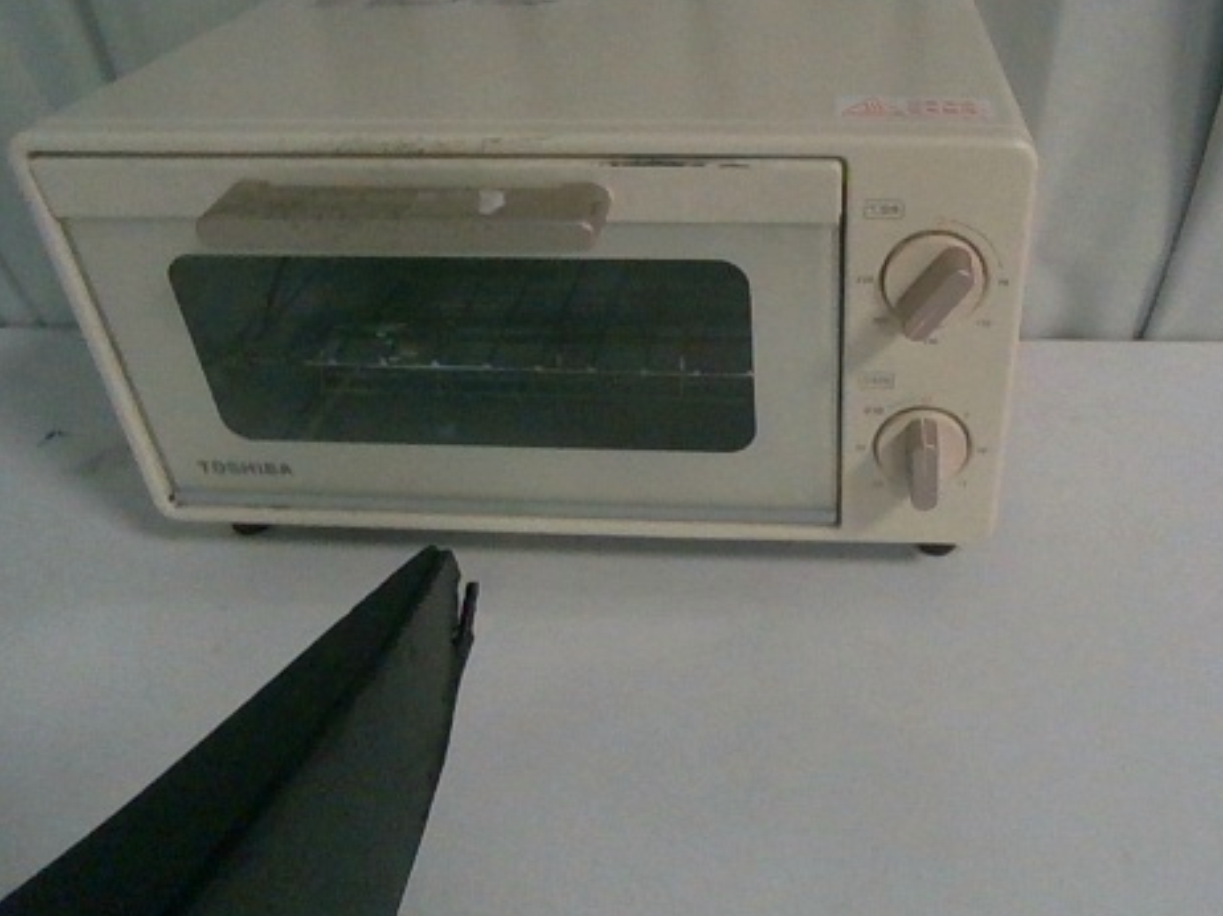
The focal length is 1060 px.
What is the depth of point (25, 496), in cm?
50.8
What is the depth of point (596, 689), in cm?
41.0
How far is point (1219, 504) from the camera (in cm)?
50.3
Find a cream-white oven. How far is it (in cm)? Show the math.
Position in the image: (795, 321)
Edges: (48, 242), (1019, 271)
Span in pixels = sqrt((1019 - 48)^2 + (271 - 242)^2) = 971 px
True span: about 35.0 cm
Depth = focal length * true span / span in pixels = 1060 * 35.0 / 971 = 38.2 cm
